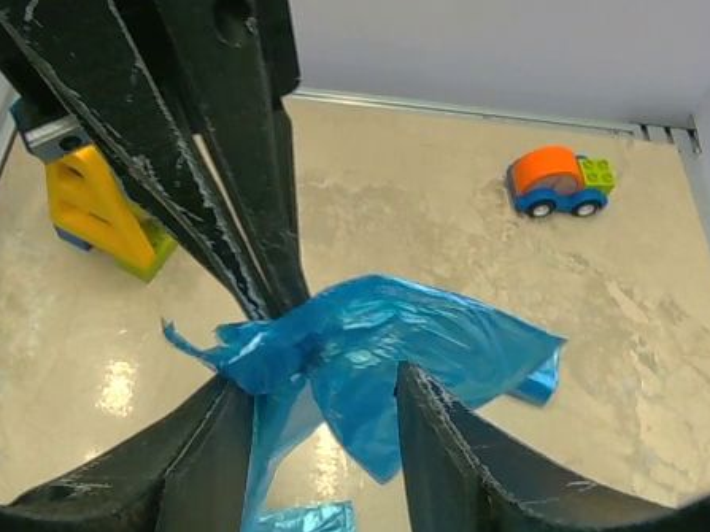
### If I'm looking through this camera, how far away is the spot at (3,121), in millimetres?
It's about 608 mm away.

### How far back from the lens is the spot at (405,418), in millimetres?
Its depth is about 135 mm.

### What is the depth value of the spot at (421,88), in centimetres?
It's about 74.2 cm away.

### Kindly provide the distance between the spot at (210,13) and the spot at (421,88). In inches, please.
roughly 25.7 in

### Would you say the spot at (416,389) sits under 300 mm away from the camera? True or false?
True.

